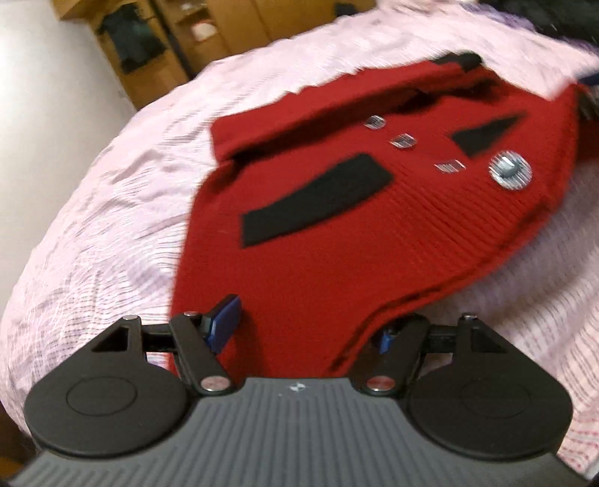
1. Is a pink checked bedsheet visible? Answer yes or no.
yes
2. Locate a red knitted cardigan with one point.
x=336, y=243
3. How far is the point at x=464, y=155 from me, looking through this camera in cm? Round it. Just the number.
20
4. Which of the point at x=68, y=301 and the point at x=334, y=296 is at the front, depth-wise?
point at x=334, y=296
